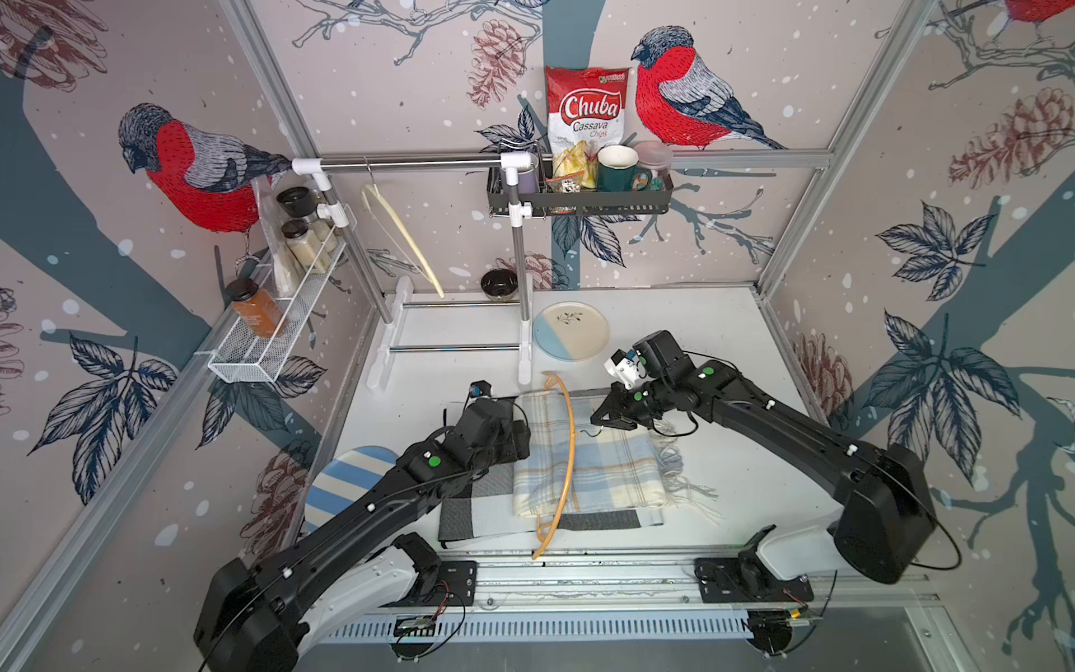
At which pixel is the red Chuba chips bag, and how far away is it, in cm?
(586, 107), 79.8 cm
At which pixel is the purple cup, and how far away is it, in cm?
(529, 181), 83.3 cm
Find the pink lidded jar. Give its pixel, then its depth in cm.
(655, 157), 85.8 cm
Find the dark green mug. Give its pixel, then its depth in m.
(619, 167), 0.813 m
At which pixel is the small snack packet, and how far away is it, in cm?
(565, 183), 85.9 cm
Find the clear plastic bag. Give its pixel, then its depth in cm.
(289, 281), 72.4 cm
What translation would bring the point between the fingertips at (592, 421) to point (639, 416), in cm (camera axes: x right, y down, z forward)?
7.2, -2.7, -8.0
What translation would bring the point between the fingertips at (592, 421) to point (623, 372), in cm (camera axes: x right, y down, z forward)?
5.8, -9.5, -0.9
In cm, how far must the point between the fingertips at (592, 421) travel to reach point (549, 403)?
17.0
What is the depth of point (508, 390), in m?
1.018
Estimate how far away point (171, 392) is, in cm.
59.4
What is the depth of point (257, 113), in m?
0.787
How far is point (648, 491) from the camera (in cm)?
80.1
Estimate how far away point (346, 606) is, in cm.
51.7
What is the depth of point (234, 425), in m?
0.725
